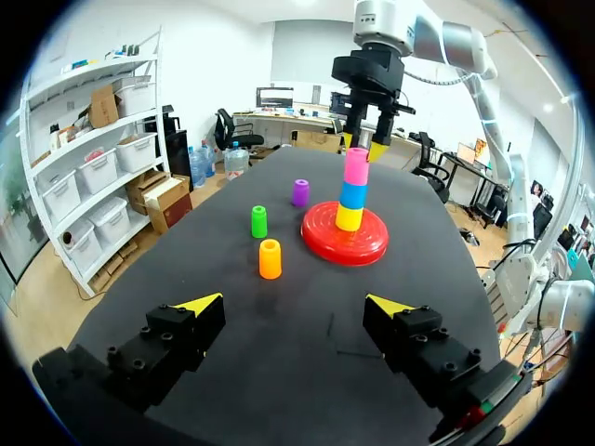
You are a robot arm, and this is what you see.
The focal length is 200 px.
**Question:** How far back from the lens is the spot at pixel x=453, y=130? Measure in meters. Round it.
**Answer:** approximately 2.03 m

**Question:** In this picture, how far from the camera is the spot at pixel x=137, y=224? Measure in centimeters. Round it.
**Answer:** approximately 117 cm

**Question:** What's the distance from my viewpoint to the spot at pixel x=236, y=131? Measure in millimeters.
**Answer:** approximately 2572 mm

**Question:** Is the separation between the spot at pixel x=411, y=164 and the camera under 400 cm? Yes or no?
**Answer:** yes

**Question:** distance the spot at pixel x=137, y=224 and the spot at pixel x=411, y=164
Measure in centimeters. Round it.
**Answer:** approximately 326 cm

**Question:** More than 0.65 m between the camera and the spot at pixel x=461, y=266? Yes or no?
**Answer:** no

